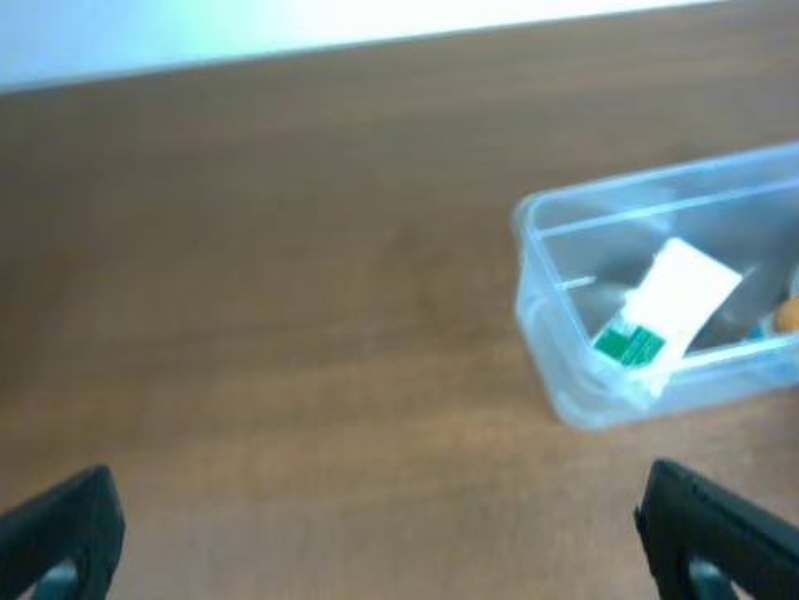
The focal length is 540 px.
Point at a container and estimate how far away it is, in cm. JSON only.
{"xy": [756, 205], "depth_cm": 38.9}
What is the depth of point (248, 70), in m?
0.612
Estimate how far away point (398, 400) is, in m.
0.370
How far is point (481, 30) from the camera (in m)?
0.634
